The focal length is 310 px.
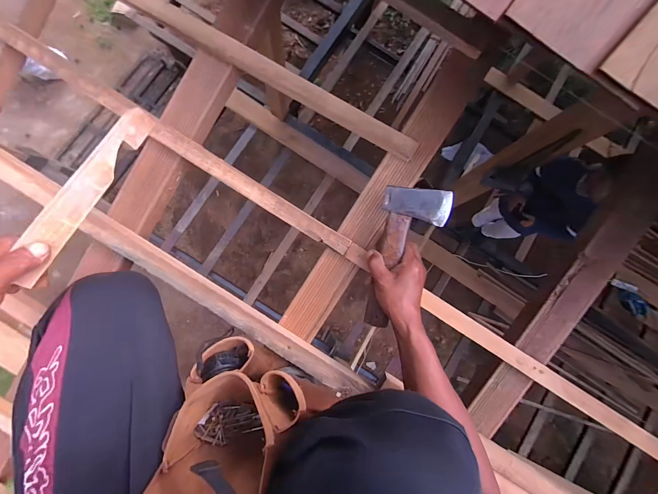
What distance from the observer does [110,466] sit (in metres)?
0.36

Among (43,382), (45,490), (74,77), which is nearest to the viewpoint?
(45,490)

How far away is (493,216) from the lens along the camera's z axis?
251.7 cm

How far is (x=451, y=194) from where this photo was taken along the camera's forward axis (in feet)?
1.45

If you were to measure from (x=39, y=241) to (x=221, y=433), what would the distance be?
367mm

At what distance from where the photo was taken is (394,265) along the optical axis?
0.48 metres

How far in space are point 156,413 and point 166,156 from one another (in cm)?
40.5

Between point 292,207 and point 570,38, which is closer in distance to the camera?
point 570,38

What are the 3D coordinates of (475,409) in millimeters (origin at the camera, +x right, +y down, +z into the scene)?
(276, 307, 586)

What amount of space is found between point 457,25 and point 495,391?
62.2 cm

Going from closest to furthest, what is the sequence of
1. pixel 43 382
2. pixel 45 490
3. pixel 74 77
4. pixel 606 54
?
pixel 606 54, pixel 45 490, pixel 43 382, pixel 74 77

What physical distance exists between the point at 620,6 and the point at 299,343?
54.8cm

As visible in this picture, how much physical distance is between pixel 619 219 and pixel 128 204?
86.5 cm

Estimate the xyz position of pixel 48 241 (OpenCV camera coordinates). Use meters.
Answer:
(-0.307, -0.006, 0.340)

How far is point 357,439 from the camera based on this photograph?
244mm

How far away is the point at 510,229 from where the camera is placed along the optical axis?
2538 mm

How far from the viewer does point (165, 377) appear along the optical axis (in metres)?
0.44

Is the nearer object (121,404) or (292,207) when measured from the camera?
(121,404)

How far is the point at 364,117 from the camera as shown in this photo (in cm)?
50.6

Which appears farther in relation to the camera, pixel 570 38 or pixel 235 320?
pixel 235 320

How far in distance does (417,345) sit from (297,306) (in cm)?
22.9

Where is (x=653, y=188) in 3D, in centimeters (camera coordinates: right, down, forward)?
(44.5, -8.0, 42.6)

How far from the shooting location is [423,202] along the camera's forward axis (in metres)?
0.45
